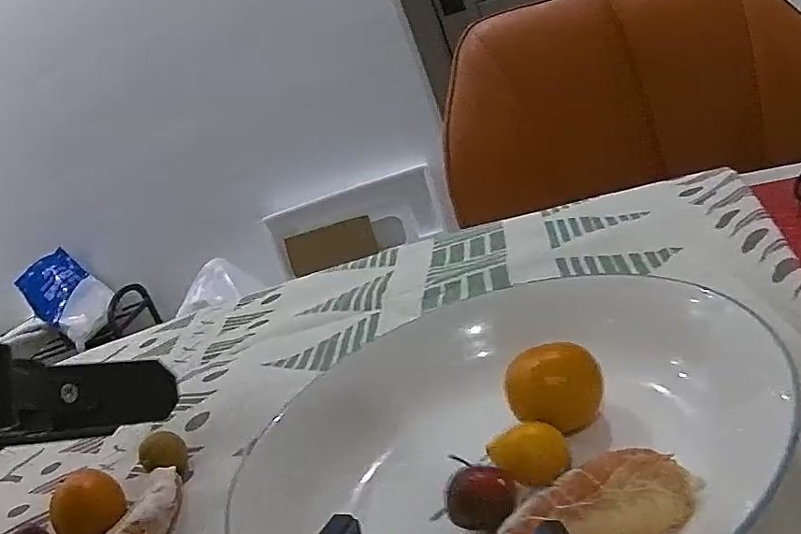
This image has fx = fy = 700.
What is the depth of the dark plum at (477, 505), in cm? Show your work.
Physical span ≈ 2.3 cm
Edge pixels: (467, 530), (493, 466)
Span in the image = √((493 − 467)² + (530 − 466)²) = 69 px
Distance = focal length × physical span ÷ span in the image = 700 × 2.3 ÷ 69 = 23.3 cm
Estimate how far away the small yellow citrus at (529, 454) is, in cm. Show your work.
Physical span ≈ 2.4 cm
Edge pixels: (508, 476), (555, 429)
Span in the image = √((555 − 508)² + (476 − 429)²) = 66 px
Distance = focal length × physical span ÷ span in the image = 700 × 2.4 ÷ 66 = 25.5 cm
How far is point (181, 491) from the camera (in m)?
0.34
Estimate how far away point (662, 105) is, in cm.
72.9
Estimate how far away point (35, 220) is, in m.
1.89
